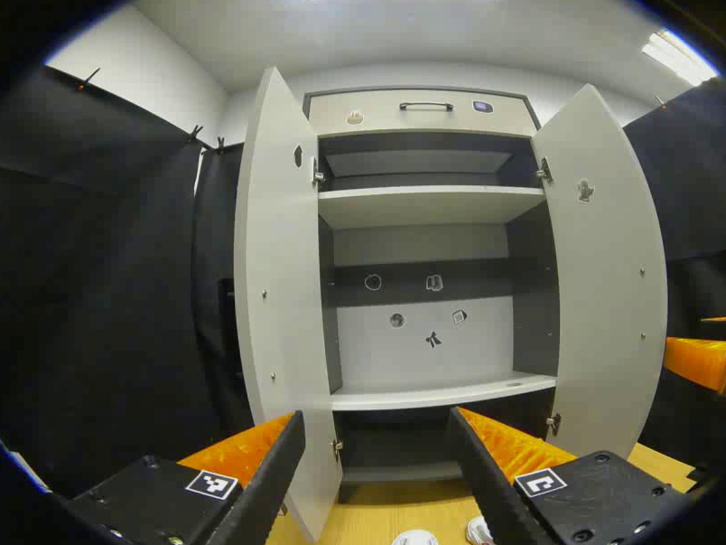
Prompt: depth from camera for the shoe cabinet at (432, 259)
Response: Around 29.4 inches

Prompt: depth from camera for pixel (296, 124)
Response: Around 15.4 inches

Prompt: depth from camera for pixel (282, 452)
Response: Around 4.1 inches

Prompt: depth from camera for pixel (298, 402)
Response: Around 12.8 inches

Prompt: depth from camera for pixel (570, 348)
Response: Around 15.9 inches

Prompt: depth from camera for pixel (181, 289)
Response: Around 34.3 inches

